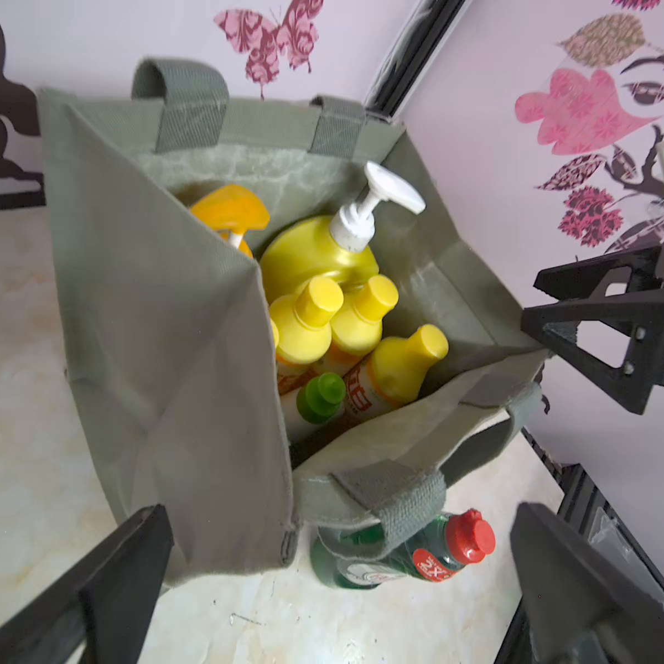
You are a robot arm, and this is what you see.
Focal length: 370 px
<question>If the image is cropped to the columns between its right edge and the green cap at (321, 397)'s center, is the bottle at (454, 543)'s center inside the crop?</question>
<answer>yes</answer>
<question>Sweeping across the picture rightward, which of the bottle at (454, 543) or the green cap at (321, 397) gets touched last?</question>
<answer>the bottle</answer>
